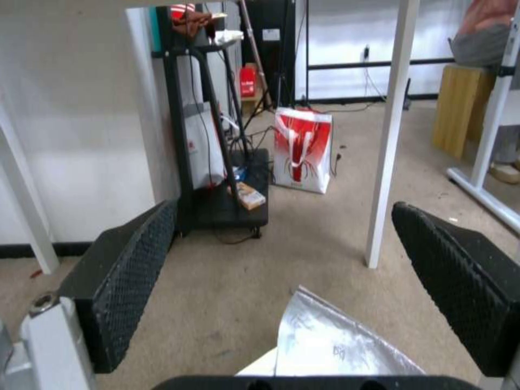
Relative to the camera, the bag at pixel [304, 131] sits at a depth of 127 cm.
To fit around the bag at pixel [304, 131], the fingers should spread 28 cm.
